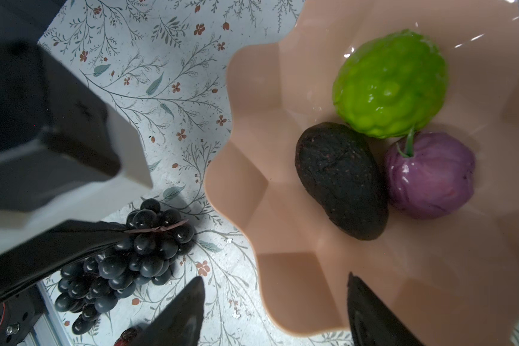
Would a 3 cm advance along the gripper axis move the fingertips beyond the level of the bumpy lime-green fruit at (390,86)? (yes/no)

no

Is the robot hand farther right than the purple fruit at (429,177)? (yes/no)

no

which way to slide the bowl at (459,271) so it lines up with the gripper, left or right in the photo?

left

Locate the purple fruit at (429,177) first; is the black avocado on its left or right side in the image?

left

